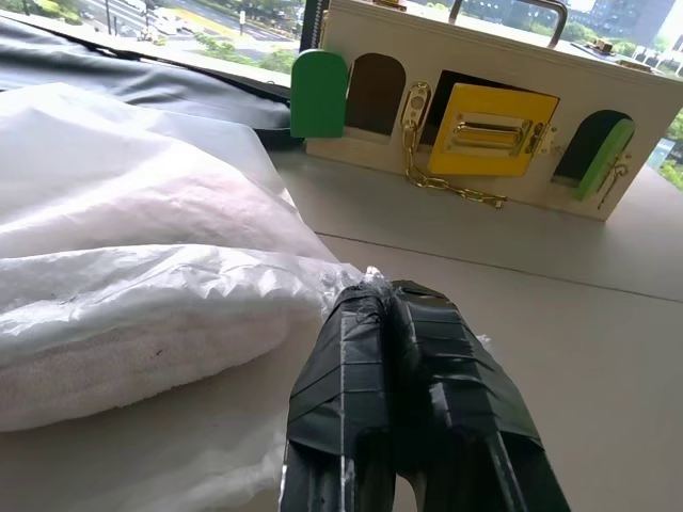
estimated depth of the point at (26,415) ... 0.10 m
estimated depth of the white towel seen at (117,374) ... 0.10 m
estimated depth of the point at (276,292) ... 0.11 m
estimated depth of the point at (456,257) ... 0.24 m
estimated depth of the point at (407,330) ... 0.07 m
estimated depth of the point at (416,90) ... 0.29 m
